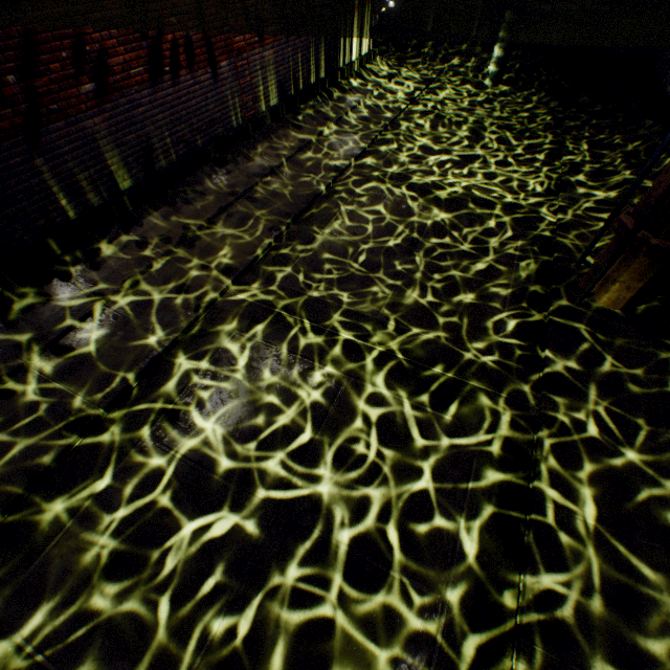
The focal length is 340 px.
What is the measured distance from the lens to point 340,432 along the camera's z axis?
14.3ft

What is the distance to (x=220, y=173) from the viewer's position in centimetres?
718

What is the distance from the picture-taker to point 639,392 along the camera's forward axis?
4.32 m

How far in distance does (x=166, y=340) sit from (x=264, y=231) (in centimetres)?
294

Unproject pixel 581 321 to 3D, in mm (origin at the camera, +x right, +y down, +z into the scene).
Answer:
(3864, -205, 5250)

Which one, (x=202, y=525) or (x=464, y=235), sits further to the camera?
(x=464, y=235)

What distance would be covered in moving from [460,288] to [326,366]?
304 cm

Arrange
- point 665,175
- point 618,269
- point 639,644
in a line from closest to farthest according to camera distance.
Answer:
point 639,644, point 665,175, point 618,269

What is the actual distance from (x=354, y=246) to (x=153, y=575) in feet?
19.4

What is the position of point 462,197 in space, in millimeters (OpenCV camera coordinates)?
(2984, -3230, 7859)

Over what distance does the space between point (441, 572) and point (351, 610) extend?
96 centimetres

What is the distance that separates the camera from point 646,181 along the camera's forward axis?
7.55m

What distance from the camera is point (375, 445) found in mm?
4254

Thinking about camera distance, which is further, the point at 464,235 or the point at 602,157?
the point at 602,157

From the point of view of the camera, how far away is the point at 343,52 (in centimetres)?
1111

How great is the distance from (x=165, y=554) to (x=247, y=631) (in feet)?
3.69

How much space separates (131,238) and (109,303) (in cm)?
135

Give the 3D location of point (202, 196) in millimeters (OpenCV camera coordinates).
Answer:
(-2654, -2780, 6715)

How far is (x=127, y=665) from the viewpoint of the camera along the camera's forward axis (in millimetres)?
2928

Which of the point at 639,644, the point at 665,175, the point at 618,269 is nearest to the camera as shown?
the point at 639,644

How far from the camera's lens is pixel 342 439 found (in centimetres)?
430

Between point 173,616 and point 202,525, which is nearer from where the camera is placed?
point 173,616

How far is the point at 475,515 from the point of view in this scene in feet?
11.9
